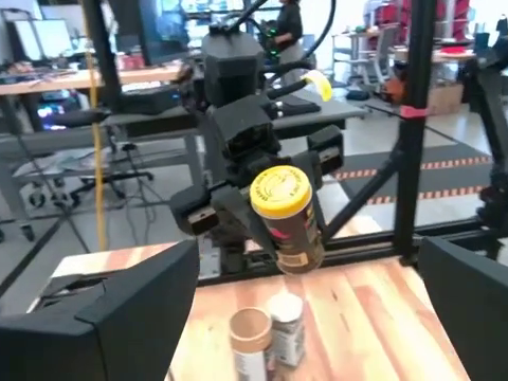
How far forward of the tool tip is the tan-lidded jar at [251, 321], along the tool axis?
281 mm
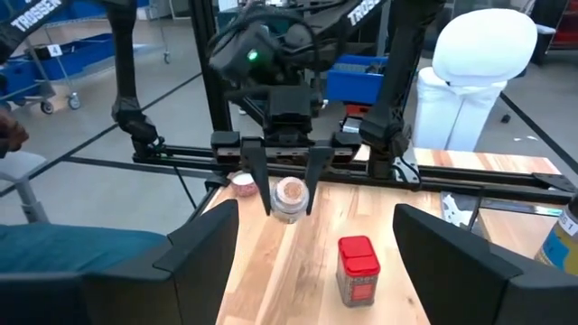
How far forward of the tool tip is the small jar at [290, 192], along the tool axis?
178 mm
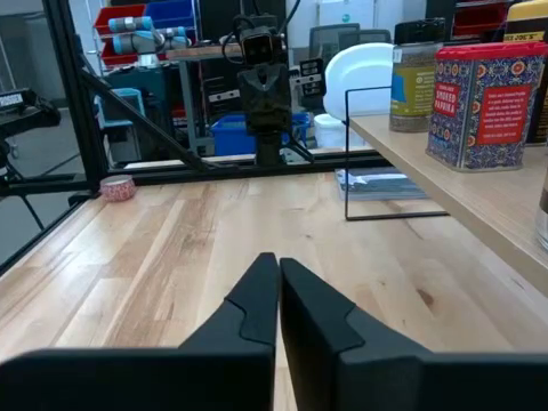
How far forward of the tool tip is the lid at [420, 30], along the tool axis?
284 mm
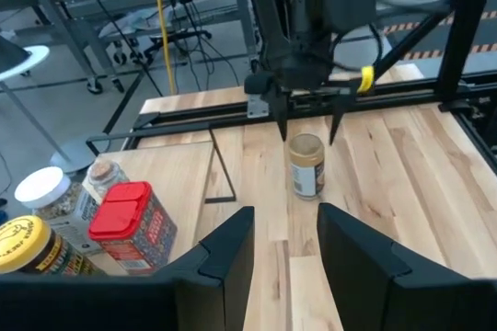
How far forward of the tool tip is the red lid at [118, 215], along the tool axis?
147 mm
